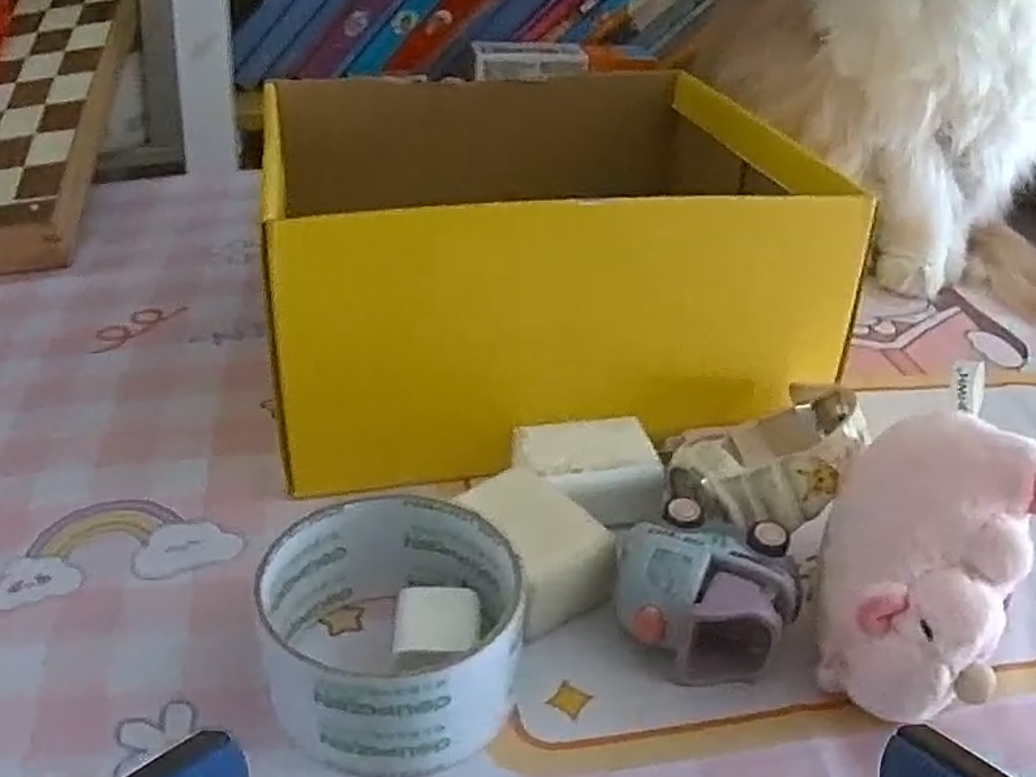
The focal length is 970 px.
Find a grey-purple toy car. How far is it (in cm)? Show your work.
Position in the image: (712, 593)
Edges: (617, 569), (791, 621)
Size in the image = √((791 − 617)² + (621 − 569)²) = 182 px
Actual size ≈ 5.7 cm
Depth = focal length × actual size / size in the image = 970 × 5.7 / 182 = 30.4 cm
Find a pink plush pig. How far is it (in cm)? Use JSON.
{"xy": [923, 558], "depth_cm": 28.7}
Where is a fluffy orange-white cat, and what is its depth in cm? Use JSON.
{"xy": [915, 22], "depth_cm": 44.4}
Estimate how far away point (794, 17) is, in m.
0.494
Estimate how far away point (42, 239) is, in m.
0.508
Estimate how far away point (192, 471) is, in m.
0.382
